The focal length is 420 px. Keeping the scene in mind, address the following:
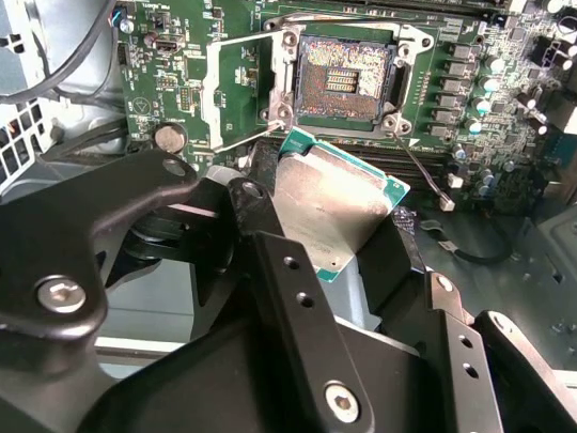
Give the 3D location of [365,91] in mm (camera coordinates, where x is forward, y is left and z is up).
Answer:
(272, -50, 81)

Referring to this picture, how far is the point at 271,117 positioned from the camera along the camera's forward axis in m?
0.281

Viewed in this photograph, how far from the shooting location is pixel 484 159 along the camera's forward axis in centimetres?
29.8

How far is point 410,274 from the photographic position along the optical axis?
0.402 feet

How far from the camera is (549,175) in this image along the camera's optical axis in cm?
28.5

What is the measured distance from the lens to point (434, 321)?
0.326 ft

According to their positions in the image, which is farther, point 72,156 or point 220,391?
point 72,156

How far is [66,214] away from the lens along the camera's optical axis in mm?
80

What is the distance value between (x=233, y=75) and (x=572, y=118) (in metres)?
0.210

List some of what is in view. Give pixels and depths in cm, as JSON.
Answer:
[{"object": "cpu cover", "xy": [233, 87], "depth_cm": 27.7}]

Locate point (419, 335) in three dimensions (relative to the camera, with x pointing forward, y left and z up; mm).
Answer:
(101, -32, -29)

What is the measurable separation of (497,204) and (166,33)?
26.2 centimetres

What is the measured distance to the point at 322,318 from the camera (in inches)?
3.09

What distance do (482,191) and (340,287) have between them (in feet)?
0.450

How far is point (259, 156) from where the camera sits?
0.445ft

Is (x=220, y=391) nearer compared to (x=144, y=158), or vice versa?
(x=220, y=391)

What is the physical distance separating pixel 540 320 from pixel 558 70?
0.507 ft

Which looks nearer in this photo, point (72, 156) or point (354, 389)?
point (354, 389)
